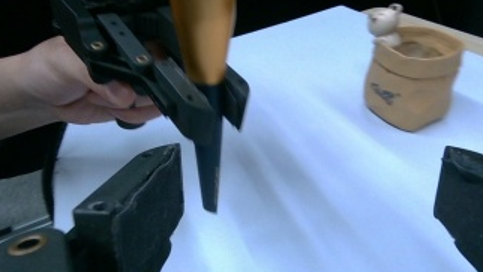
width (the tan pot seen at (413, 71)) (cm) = 7.4
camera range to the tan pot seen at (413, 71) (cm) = 27.4
